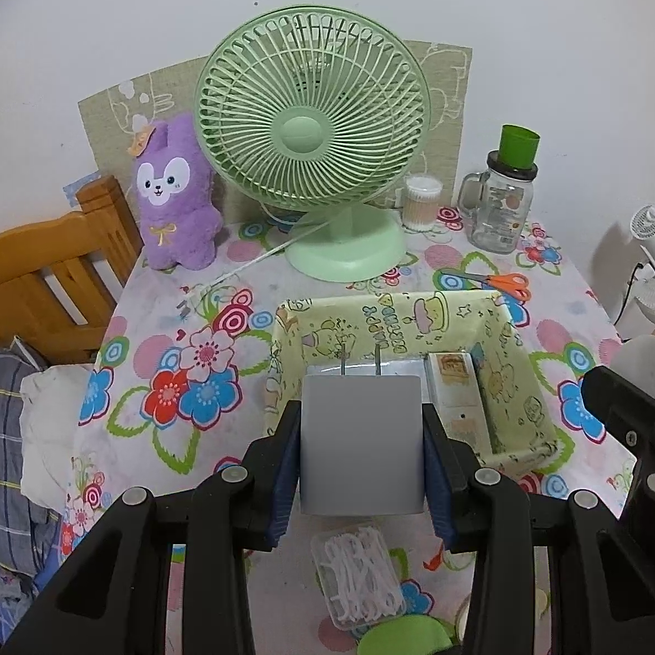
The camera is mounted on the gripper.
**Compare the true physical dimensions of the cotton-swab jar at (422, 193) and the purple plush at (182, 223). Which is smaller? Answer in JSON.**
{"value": "cotton-swab jar"}

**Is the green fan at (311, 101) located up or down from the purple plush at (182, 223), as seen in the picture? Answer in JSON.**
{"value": "up"}

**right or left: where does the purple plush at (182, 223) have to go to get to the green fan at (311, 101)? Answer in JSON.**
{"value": "right"}

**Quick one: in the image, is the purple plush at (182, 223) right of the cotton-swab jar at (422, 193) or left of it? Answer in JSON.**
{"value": "left"}

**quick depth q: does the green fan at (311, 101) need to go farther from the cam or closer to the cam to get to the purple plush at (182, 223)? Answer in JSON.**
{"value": "farther"}

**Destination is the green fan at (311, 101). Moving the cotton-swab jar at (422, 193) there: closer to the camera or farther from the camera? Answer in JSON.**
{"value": "closer"}

